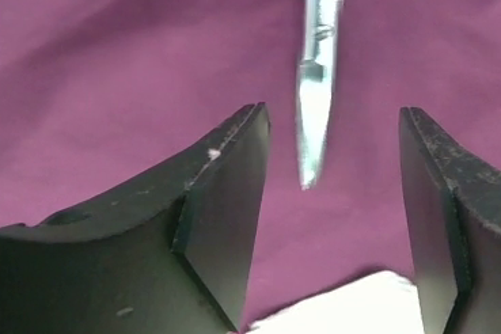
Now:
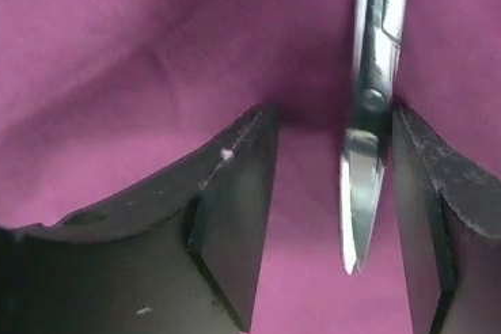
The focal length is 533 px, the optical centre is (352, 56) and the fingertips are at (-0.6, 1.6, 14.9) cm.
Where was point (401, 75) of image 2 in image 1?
[342, 12]
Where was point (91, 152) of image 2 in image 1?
[91, 86]
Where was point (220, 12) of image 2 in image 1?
out of view
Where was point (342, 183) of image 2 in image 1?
[297, 109]
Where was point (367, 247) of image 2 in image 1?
[321, 161]
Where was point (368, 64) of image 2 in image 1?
[318, 5]
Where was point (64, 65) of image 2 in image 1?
out of view
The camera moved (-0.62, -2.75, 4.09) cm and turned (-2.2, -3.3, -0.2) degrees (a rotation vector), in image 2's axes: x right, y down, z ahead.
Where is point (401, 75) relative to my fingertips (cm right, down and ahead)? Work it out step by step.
Match in image 1: (342, 12)
Lens distortion: small
Without the rotation = (342, 12) rotated by (2.2, 3.3, 0.2) degrees = (373, -9)
Disparity in y = -9 - 75 = -84 px
Pixels from centre = -9 - 56 = -65 px
Depth = (focal length * move down - pixels from centre * move ahead) / disparity = (533 * (-2.75) - (-65) * 4.09) / (-84) = (-1465.75 - (-265.85)) / (-84) = -1199.9 / (-84) = 14.3 cm
Right of the camera = (x - centre x) * depth / focal length = (401 - 352) * 14.3 / 533 = 1.3 cm
Down from the camera = (y - centre y) * depth / focal length = (75 - 56) * 14.3 / 533 = 0.5 cm
From the fingertips = (right, down, depth) - fingertips = (1.3, 0.5, 14.3) - (-0.6, 1.6, 14.9) = (1.9, -1.1, -0.6) cm
Is that point where the fingertips would close? maybe
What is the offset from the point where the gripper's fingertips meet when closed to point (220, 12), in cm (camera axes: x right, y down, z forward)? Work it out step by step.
Match in image 1: out of view, so can't triangulate
Depth by eye ~ 13.3 cm
Right of the camera = (x - centre x) * depth / focal length = (220 - 352) * 13.3 / 533 = -3.3 cm
Down from the camera = (y - centre y) * depth / focal length = (12 - 56) * 13.3 / 533 = -1.1 cm
From the fingertips = (right, down, depth) - fingertips = (-3.3, -1.1, 13.3) - (-0.6, 1.6, 14.9) = (-2.7, -2.7, -1.6) cm
Is that point where the fingertips would close? no
